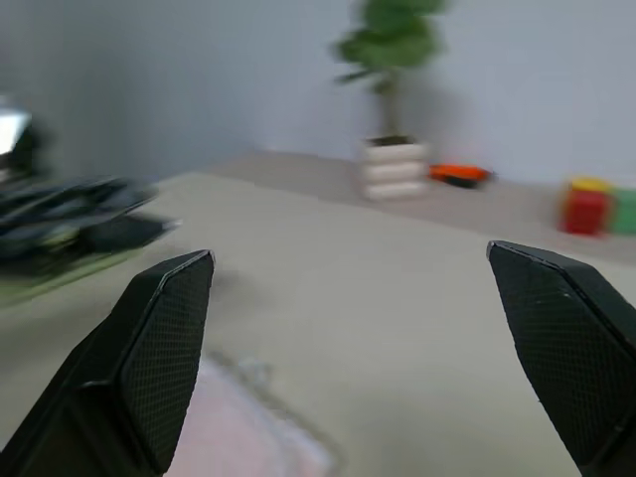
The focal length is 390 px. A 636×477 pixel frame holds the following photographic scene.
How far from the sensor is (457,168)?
2.083 feet

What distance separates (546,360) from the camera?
7.7 centimetres

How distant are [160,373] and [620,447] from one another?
7.5cm

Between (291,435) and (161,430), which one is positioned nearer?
(161,430)

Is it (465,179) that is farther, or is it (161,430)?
(465,179)

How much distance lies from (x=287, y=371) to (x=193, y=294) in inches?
8.29

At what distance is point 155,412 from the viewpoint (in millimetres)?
65

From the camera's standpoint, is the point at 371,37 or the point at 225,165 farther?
the point at 225,165

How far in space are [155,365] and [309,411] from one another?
20.2 centimetres

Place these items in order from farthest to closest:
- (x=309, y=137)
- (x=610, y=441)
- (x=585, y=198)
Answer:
1. (x=309, y=137)
2. (x=585, y=198)
3. (x=610, y=441)

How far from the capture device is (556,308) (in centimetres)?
7.3

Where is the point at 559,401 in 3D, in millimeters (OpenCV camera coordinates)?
(45, 31, 72)

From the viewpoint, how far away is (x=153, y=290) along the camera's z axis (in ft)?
0.231

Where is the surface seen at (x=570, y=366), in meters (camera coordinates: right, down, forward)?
(0.046, 0.023, 0.069)

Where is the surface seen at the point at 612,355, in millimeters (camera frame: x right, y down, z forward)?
(46, 18, 60)

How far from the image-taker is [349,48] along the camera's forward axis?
0.521 metres

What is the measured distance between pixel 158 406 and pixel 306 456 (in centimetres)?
18.1

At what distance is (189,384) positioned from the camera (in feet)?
0.263

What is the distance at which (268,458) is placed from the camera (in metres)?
0.219

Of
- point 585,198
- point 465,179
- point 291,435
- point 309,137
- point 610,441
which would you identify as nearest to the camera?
point 610,441

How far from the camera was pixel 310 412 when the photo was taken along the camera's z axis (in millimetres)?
245

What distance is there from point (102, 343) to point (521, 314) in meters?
0.082

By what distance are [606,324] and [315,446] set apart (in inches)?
7.83
